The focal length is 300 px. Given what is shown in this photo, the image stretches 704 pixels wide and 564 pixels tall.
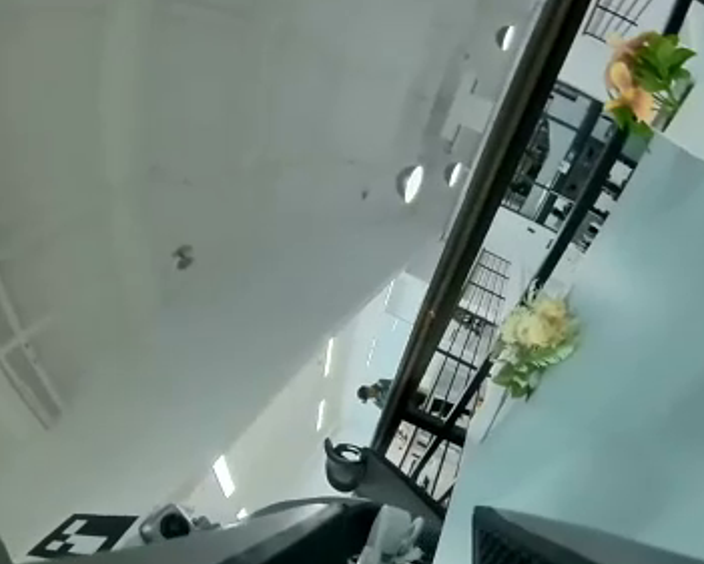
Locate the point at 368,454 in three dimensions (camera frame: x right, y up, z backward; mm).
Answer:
(37, -565, -897)

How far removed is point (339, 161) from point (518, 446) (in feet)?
14.56

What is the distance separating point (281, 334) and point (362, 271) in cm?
189.6

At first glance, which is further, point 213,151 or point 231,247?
point 231,247

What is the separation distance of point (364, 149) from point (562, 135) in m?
4.30

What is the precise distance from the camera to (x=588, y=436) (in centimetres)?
20.1

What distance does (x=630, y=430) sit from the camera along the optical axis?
15.2 centimetres

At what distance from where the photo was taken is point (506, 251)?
21.025 ft

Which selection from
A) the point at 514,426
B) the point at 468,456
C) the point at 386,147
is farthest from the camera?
the point at 386,147

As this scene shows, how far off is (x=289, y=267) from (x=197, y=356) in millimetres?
1557

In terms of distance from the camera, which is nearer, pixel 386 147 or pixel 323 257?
pixel 323 257

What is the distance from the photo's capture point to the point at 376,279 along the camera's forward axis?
526.4cm

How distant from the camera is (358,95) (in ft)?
13.37

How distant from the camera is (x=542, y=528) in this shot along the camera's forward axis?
0.168 feet

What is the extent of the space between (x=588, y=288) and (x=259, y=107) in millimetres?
3427

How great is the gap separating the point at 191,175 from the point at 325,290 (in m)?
2.29

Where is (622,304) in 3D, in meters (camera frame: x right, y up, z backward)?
(0.297, -0.007, -0.258)

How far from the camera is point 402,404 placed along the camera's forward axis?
0.96 m

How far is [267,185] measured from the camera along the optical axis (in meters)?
3.44

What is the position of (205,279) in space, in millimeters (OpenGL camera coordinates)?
(-1413, 60, -2947)

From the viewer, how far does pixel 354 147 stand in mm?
4458

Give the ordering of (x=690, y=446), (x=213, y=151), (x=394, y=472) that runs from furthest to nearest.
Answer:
1. (x=213, y=151)
2. (x=394, y=472)
3. (x=690, y=446)

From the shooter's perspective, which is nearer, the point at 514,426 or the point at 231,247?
the point at 514,426
